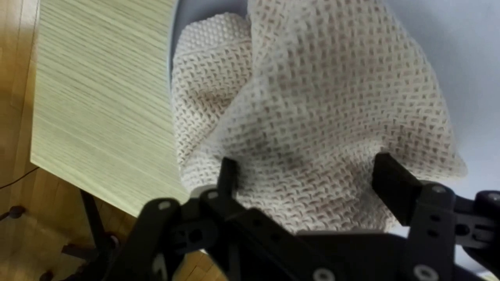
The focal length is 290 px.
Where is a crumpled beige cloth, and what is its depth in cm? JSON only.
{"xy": [320, 97], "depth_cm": 13.4}
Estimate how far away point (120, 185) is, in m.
0.248
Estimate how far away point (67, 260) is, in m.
1.545
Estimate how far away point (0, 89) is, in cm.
120.1
